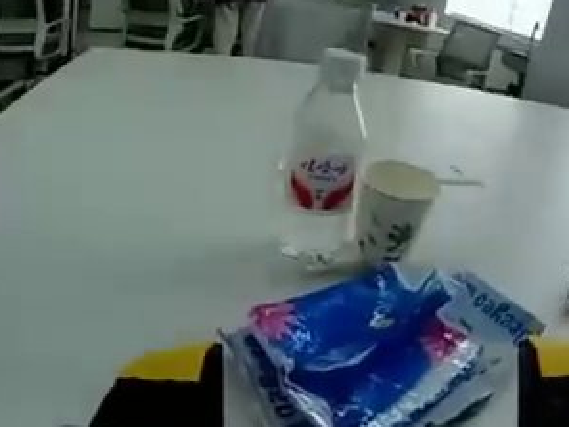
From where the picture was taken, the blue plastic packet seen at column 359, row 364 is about 0.212 m away.
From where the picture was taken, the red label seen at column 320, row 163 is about 0.279 m away.
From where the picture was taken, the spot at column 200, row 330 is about 0.271 m away.
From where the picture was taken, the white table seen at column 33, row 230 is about 0.325 m away.
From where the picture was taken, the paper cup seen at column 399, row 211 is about 0.302 m away.
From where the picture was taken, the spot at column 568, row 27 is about 2.254 m away.
